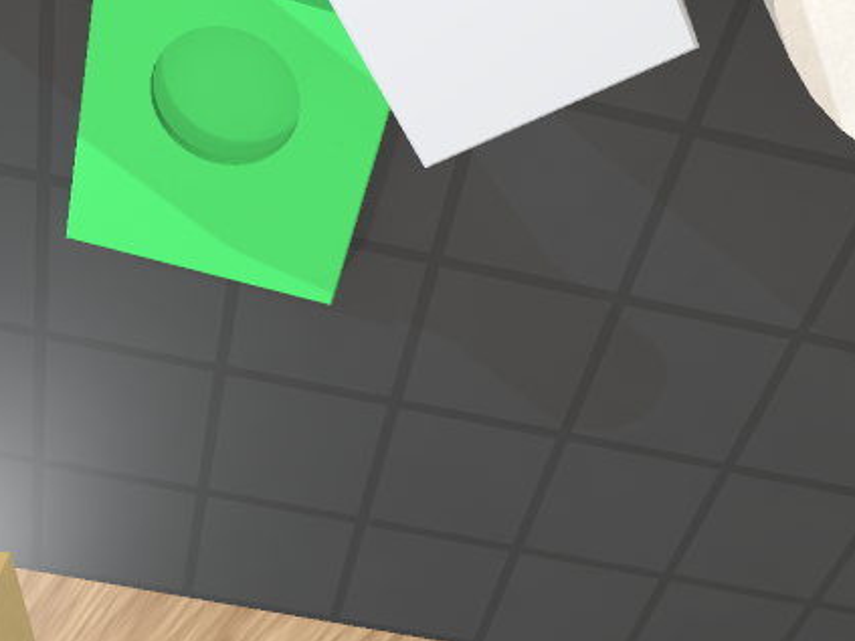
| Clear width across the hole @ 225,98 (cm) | 3 |
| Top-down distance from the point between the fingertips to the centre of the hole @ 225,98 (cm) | 8 |
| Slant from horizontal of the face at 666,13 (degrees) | 0 |
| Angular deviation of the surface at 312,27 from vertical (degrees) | 90 |
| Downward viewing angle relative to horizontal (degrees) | 53 |
